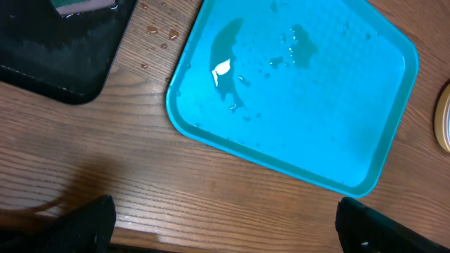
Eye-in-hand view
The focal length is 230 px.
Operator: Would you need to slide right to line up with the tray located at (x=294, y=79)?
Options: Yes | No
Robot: Yes
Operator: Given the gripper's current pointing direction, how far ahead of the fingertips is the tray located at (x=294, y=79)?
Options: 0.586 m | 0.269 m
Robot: 0.269 m
